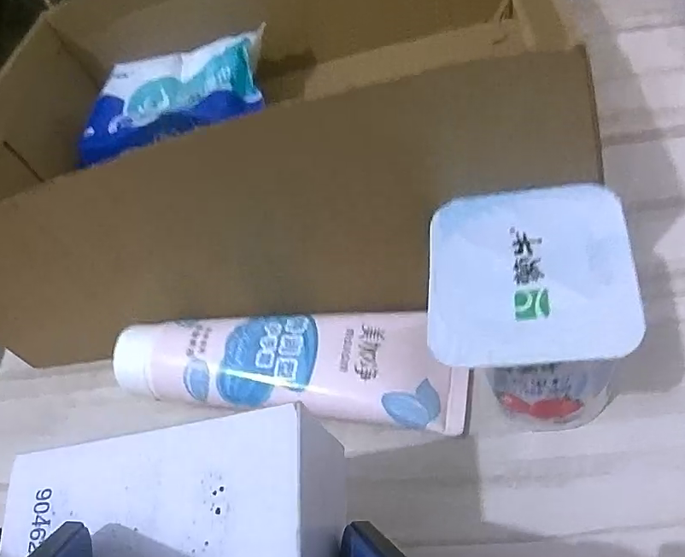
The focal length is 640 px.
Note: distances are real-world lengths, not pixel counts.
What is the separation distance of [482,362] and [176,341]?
0.453 feet

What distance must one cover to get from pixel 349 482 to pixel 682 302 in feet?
0.48

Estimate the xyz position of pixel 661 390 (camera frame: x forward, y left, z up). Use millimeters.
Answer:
(208, -116, -35)

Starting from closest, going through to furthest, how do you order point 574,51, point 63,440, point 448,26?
1. point 574,51
2. point 63,440
3. point 448,26

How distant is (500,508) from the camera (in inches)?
7.95

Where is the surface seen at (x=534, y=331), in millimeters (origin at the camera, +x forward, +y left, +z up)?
(172, -53, -13)

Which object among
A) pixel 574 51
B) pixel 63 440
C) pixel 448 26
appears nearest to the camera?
pixel 574 51

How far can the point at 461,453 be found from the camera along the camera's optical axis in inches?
8.60

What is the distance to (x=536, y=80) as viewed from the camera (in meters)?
0.17

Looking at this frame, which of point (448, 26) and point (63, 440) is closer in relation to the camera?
point (63, 440)

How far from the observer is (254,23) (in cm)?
37.9

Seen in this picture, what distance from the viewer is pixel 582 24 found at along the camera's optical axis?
0.35 metres

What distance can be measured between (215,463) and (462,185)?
122mm

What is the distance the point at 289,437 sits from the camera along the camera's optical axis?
0.405ft

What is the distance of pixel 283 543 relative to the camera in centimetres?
11.2

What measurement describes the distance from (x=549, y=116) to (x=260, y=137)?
0.288 ft

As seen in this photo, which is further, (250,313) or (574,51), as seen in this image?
(250,313)

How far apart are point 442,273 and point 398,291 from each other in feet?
0.18

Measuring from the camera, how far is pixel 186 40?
38.8cm

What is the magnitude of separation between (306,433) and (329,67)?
31.6 cm

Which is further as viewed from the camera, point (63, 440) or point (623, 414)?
point (63, 440)

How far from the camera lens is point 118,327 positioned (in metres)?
0.28

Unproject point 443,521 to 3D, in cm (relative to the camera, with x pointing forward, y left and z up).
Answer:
(20.5, -3.7, -8.1)
